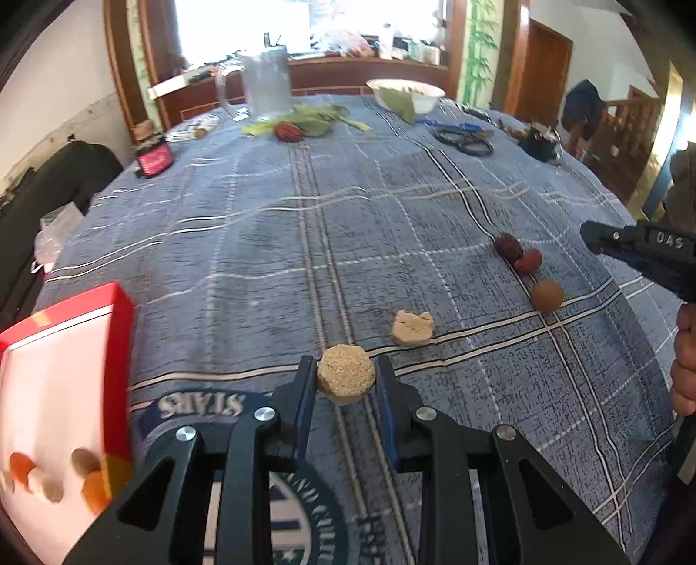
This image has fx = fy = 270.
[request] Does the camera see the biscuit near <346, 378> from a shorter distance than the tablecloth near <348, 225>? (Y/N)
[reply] Y
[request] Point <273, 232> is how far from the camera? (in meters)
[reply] Roughly 0.205 m
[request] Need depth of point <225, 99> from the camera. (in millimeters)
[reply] Roughly 313 mm
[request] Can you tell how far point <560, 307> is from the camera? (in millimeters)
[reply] Roughly 160 mm
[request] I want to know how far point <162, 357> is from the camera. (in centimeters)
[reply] Roughly 13.8 cm
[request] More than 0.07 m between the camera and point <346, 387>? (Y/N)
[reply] Y
